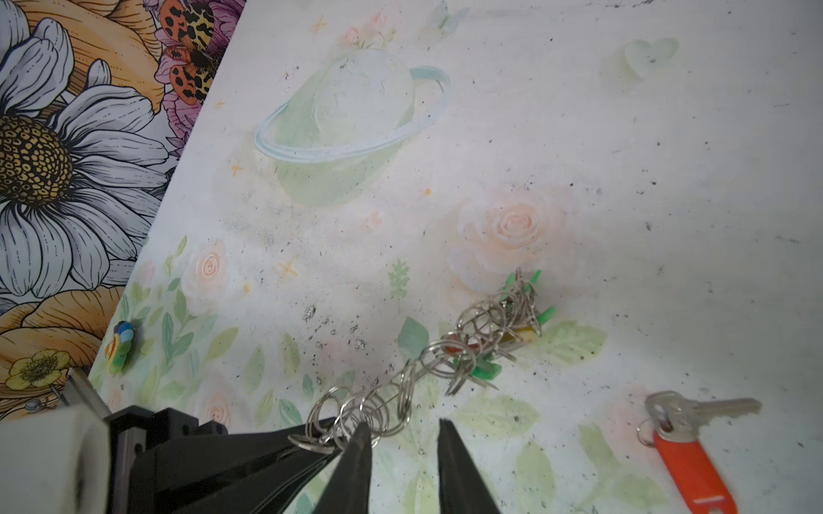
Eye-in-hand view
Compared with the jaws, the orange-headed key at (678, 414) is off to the right.
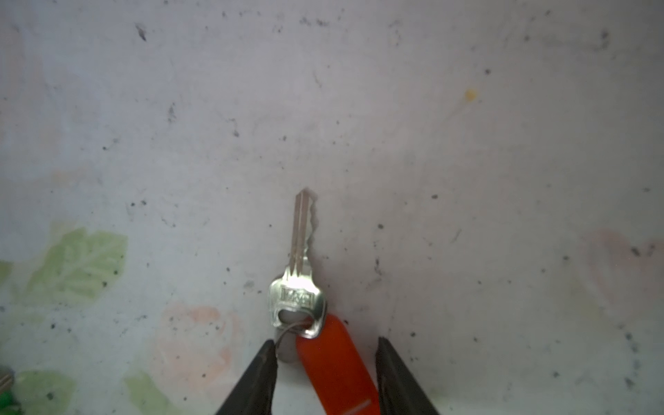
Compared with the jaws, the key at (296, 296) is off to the left.
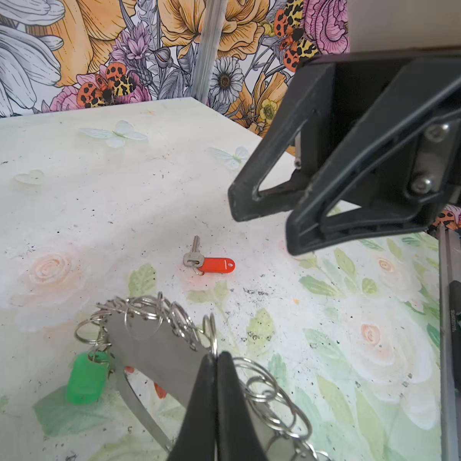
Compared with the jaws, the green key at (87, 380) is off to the left.
